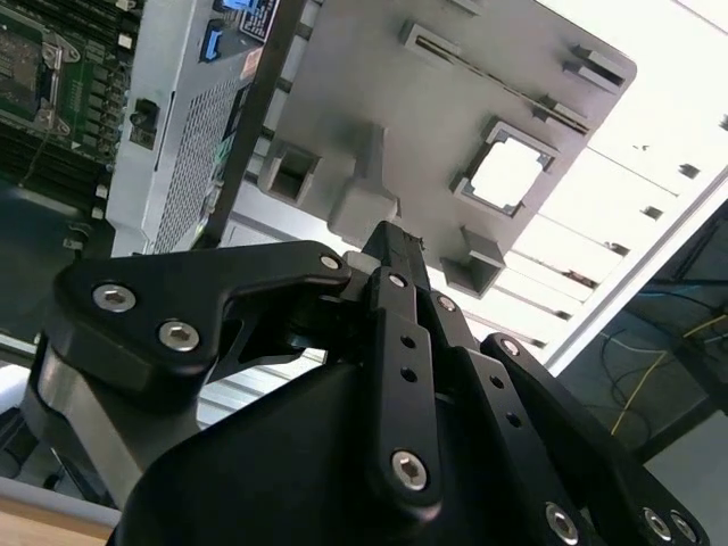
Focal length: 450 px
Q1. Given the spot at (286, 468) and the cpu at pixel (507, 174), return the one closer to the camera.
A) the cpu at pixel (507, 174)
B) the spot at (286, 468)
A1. B

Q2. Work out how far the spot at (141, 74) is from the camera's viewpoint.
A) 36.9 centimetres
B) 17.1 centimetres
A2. B

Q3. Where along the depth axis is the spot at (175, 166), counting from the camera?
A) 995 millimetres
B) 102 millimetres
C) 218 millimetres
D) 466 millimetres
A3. C

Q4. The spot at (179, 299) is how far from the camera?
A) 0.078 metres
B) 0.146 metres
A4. A

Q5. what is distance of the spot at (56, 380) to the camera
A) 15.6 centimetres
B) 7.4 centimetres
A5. B

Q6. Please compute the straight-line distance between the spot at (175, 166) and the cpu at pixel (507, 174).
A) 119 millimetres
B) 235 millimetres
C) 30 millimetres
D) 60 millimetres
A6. B

